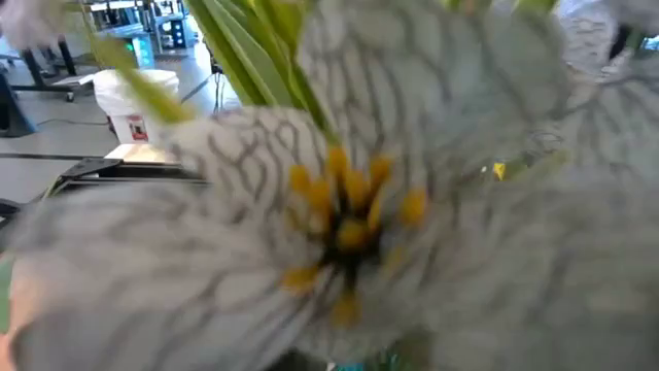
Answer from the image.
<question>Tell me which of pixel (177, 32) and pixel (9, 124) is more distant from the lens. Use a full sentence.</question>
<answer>Depth comparison of pixel (177, 32) and pixel (9, 124): the farther is pixel (177, 32).</answer>
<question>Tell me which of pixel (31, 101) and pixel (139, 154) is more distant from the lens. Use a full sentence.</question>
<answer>Depth comparison of pixel (31, 101) and pixel (139, 154): the farther is pixel (31, 101).</answer>
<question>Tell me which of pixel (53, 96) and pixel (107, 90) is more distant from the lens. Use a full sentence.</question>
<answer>Depth comparison of pixel (53, 96) and pixel (107, 90): the farther is pixel (53, 96).</answer>
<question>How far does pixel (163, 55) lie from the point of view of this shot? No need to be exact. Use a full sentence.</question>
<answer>Measured from the camera, pixel (163, 55) is 14 ft away.</answer>
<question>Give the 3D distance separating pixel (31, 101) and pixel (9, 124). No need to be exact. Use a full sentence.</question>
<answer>The 3D distance between pixel (31, 101) and pixel (9, 124) comes to 3 ft.</answer>
